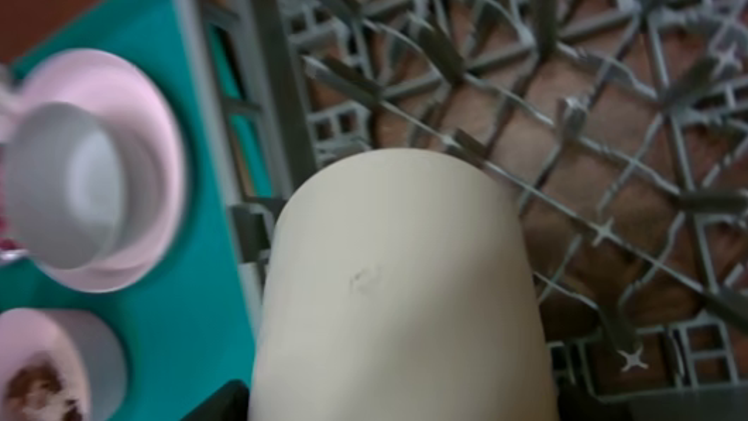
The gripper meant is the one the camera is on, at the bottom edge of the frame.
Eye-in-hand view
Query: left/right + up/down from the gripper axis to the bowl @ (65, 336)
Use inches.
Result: 9.8 left, 5.2 down
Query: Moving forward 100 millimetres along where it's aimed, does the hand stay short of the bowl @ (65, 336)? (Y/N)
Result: Y
